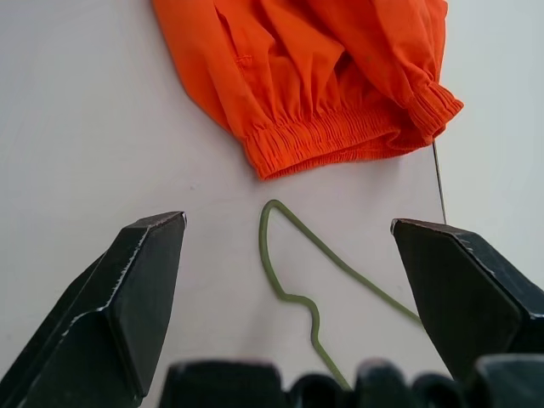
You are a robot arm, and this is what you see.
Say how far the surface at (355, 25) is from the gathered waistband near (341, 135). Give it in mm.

Close to 63 millimeters.

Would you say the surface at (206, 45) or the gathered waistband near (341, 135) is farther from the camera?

The gathered waistband near (341, 135), by depth.

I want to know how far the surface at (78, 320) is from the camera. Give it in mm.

Somewhere near 54 millimeters.

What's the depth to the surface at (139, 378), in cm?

6.5 centimeters or so.

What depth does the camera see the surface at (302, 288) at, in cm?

I'd estimate 18.8 centimeters.

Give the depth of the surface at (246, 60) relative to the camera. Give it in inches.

I'd say 7.0 inches.

